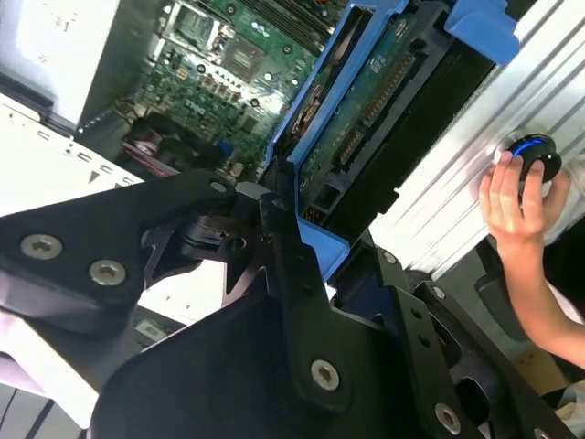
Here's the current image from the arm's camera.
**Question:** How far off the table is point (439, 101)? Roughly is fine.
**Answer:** 37 cm.

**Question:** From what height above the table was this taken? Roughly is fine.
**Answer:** 48 cm.

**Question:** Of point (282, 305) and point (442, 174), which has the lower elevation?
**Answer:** Point (442, 174).

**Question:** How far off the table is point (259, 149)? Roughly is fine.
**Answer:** 2 cm.

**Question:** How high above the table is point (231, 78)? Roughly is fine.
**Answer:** 2 cm.

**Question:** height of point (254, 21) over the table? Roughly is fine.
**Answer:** 2 cm.

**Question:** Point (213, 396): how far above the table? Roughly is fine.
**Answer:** 45 cm.

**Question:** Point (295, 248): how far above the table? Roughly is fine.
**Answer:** 41 cm.

